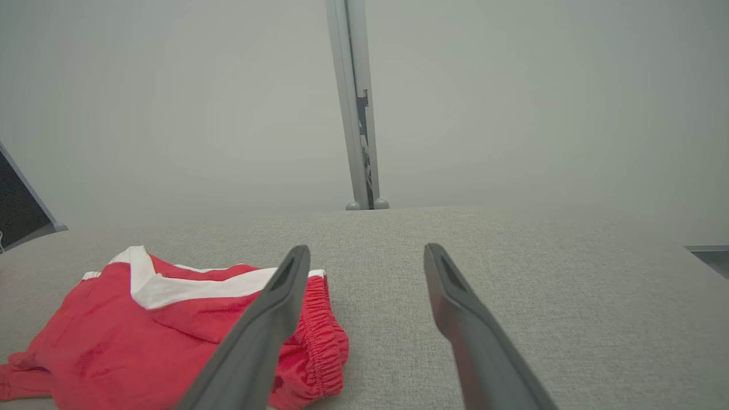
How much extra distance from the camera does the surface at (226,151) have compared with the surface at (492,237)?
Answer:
14.6 in.
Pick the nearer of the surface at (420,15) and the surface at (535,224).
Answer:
The surface at (535,224).
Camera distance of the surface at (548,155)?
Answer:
25.6 in.
